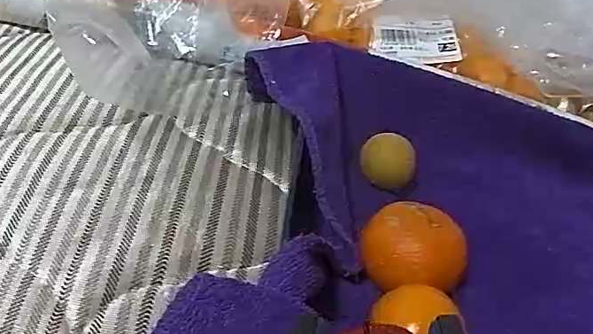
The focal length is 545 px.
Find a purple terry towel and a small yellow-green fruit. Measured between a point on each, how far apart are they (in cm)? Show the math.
Purple terry towel: pixel (571, 233), depth ≈ 28.6 cm
Small yellow-green fruit: pixel (386, 159), depth ≈ 24.6 cm
Offset across the image ≈ 11.0 cm
Depth offset = 28.6 − 24.6 = 4.0 cm
Total distance = √(offset across the image² + depth offset²) = √(11.0² + 4.0²) = 11.7 cm
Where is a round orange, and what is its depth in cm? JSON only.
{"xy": [412, 305], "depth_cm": 17.1}
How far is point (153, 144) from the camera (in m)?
0.237
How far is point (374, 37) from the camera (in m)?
0.348
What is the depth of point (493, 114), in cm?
30.7
